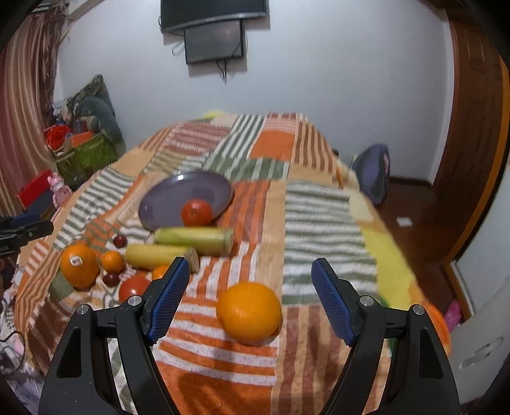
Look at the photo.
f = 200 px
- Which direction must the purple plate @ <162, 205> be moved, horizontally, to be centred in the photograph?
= right
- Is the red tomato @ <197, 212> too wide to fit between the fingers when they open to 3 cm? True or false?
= True
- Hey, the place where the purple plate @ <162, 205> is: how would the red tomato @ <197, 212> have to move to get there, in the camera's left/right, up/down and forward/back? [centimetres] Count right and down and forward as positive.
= (-10.1, -1.4, +9.7)
